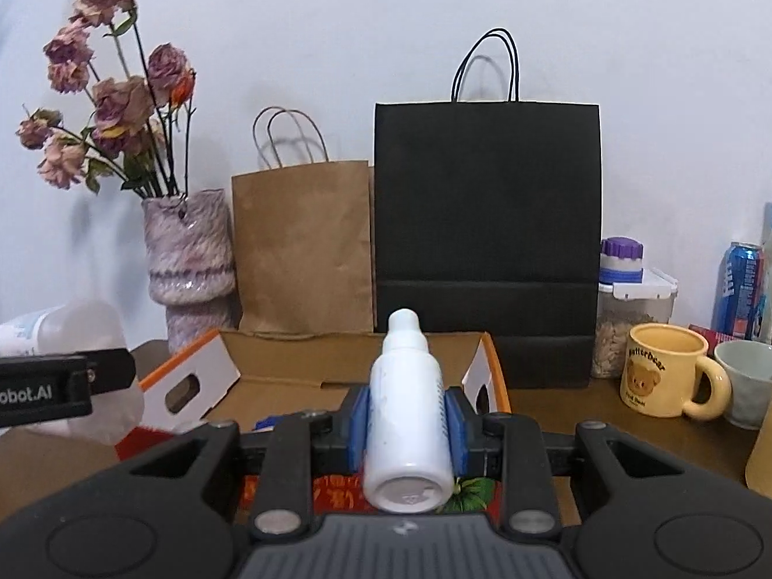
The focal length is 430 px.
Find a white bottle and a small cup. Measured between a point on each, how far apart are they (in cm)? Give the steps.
White bottle: at (407, 459), depth ≈ 10.2 cm
Small cup: at (753, 365), depth ≈ 38.9 cm
Difference across the image ≈ 41.5 cm
Depth difference = 38.9 − 10.2 = 28.7 cm
Total distance = √(difference across the image² + depth difference²) = √(41.5² + 28.7²) = 50.5 cm
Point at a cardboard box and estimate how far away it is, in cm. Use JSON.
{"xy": [246, 377], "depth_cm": 51.7}
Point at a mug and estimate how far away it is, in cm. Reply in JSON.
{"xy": [666, 359], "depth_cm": 38.2}
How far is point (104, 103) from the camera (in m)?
0.370
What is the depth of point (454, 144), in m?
0.450
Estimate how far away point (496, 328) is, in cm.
48.5
